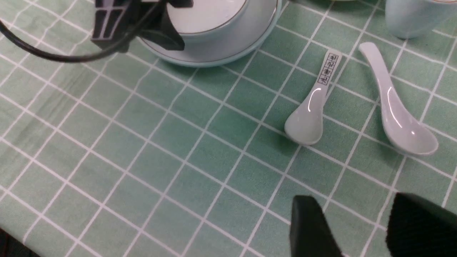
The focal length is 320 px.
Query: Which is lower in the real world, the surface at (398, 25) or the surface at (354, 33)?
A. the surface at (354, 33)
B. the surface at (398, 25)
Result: A.
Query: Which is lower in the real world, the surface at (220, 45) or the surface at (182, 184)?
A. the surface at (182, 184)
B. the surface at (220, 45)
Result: A.
